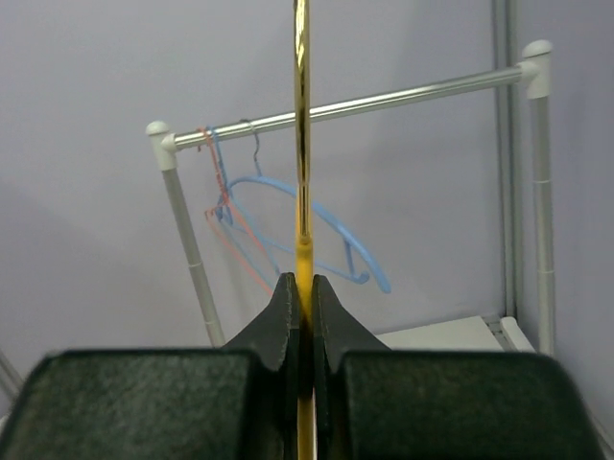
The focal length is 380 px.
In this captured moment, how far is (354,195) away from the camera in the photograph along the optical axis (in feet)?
2.42

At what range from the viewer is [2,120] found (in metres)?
0.67

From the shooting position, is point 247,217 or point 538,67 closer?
point 538,67

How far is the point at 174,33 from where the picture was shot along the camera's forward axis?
62.0cm

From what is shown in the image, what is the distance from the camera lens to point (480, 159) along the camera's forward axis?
2.346 feet

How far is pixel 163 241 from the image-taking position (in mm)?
772

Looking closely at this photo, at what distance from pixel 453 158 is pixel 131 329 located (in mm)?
787

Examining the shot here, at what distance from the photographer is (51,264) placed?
788 millimetres

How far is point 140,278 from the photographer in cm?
80.6

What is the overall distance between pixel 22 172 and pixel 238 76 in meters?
0.46

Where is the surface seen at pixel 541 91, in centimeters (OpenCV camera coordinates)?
(27.8, -17.2, 44.7)

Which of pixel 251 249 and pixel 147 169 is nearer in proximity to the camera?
pixel 147 169

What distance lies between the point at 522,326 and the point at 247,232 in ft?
2.04

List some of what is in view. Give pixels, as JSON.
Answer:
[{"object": "blue hanger", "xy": [331, 222]}, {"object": "red hanger", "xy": [240, 251]}]

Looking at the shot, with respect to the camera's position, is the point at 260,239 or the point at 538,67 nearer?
the point at 538,67

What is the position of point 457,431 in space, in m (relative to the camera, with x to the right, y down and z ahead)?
(0.012, 0.016, 0.029)

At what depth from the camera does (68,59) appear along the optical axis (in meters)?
0.63

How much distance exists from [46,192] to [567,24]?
90.9 centimetres
